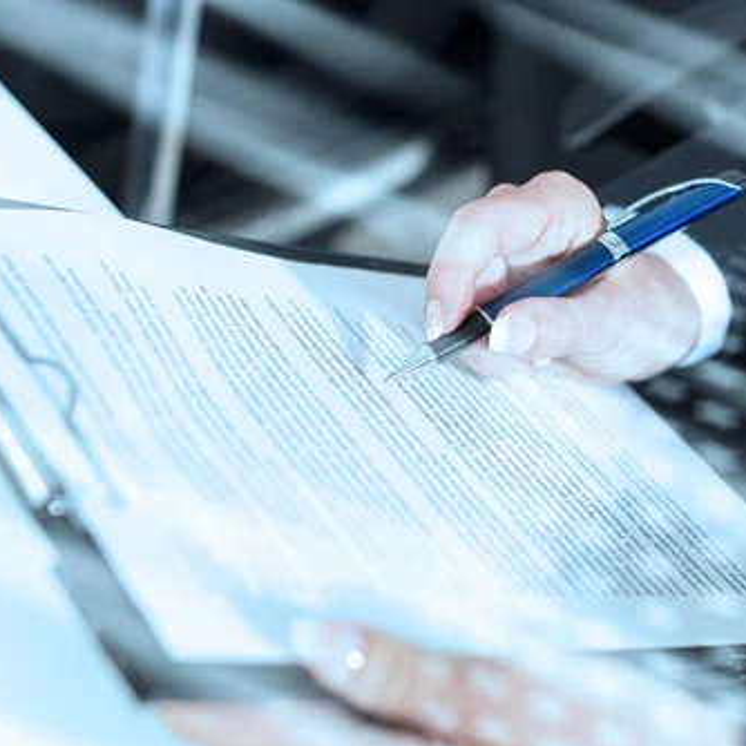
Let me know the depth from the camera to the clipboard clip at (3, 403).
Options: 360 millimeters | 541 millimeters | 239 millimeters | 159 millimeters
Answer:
541 millimeters
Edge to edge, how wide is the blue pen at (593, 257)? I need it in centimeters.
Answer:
1.1 centimeters
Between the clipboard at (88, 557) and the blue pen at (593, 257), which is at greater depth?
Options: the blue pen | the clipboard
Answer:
the blue pen
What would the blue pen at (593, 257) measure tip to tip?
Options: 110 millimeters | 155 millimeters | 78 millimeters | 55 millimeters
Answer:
155 millimeters
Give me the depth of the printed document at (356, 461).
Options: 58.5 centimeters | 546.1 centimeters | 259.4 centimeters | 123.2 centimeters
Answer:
58.5 centimeters
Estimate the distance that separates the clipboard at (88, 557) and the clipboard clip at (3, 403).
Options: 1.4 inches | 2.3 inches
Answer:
2.3 inches
